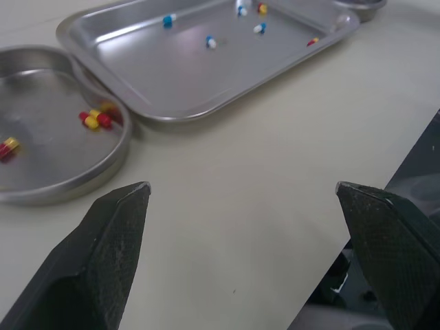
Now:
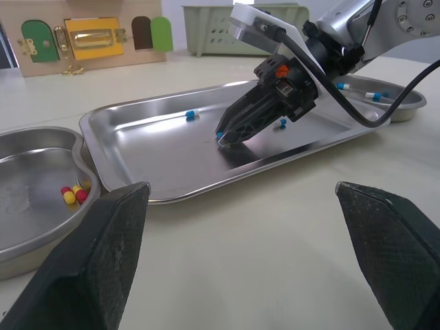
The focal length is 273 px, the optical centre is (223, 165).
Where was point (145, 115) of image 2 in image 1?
[121, 24]
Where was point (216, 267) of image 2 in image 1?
[243, 166]
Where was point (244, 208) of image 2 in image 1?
[250, 117]
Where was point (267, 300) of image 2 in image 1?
[286, 183]
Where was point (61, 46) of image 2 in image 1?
out of view
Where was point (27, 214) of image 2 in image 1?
[55, 143]
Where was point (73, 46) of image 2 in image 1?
out of view
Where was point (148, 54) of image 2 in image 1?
out of view
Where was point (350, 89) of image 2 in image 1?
out of view
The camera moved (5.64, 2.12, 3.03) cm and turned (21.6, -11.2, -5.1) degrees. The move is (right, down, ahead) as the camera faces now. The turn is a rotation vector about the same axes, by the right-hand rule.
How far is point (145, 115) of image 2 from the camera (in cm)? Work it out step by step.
In image 1: (121, 24)
Lens distortion: small
Without the rotation = (121, 24) rotated by (-21.6, 11.2, 5.1) degrees = (193, 136)
Shift in x = 193 - 145 = 48 px
Pixels from centre = 193 - 223 = -30 px
Depth = (focal length * move right - pixels from centre * move ahead) / shift = (273 * 5.64 - (-30) * 3.03) / 48 = (1539.72 - (-90.9)) / 48 = 1630.62 / 48 = 34.0 cm
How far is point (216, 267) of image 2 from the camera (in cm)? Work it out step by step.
In image 1: (243, 166)
Lens distortion: small
Without the rotation = (243, 166) rotated by (-21.6, 11.2, 5.1) degrees = (297, 281)
Shift in x = 297 - 216 = 81 px
Pixels from centre = 297 - 223 = 74 px
Depth = (focal length * move right - pixels from centre * move ahead) / shift = (273 * 5.64 - 74 * 3.03) / 81 = (1539.72 - 224.22) / 81 = 1315.5 / 81 = 16.2 cm
